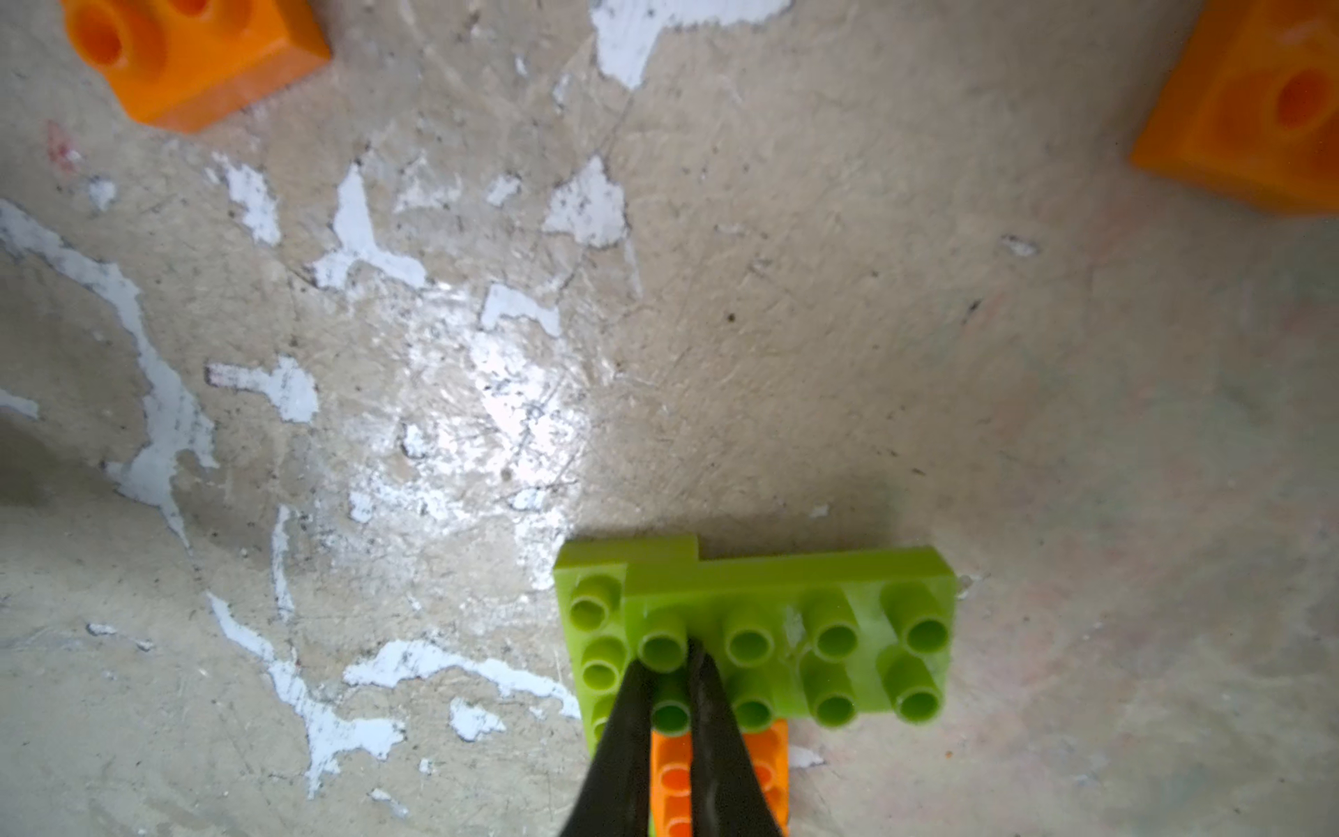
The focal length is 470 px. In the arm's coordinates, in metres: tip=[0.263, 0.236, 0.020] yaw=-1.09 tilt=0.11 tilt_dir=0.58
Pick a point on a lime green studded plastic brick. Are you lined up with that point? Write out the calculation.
Lime green studded plastic brick: at (833, 637)
Going straight down, the gripper lands at: (669, 685)
Gap right in the image ≈ 0.031 m
Gap up in the image ≈ 0.013 m
Image right, in the arm's axes = (cos(yaw), sin(yaw)) = (cos(-1.09), sin(-1.09)) = (0.462, -0.887)
Image up, in the arm's axes = (-sin(yaw), cos(yaw)) = (0.887, 0.462)
Move = gap right × image right + gap up × image up = 0.031 × (0.462, -0.887) + 0.013 × (0.887, 0.462) = (0.026, -0.021) m
Target = tip + move = (0.263, 0.236) + (0.026, -0.021) = (0.289, 0.215) m
Distance to move = √(0.026² + (-0.021)²) = 0.033 m
Lined up (within 0.02 m)? 0.033 ≥ 0.02, so no
